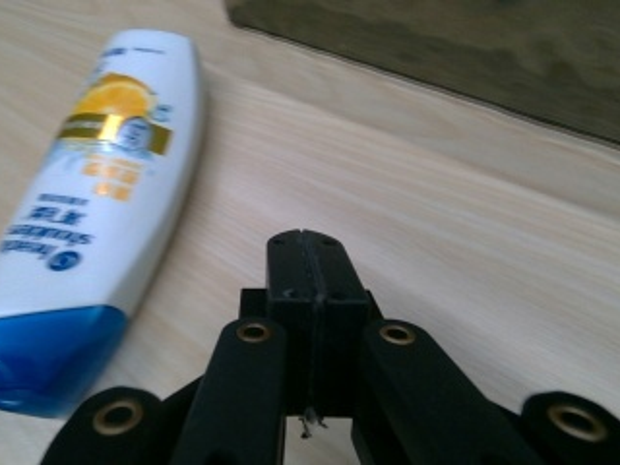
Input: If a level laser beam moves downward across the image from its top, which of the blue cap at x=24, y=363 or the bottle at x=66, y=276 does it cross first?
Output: the bottle
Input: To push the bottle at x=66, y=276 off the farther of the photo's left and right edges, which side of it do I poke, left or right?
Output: left
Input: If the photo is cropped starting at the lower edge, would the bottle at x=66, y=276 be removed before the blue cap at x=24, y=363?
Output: no
